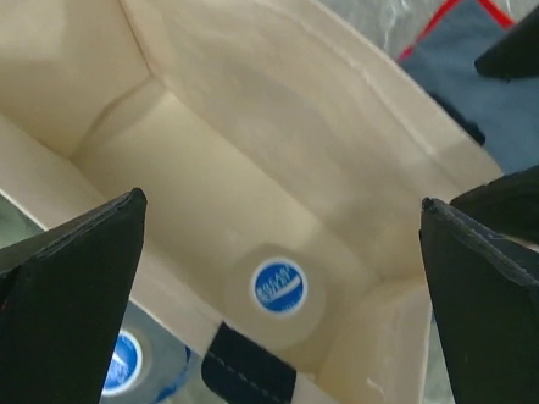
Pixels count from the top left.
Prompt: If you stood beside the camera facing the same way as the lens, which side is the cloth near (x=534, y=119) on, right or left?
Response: right

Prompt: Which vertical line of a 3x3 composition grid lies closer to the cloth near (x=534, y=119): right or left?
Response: right

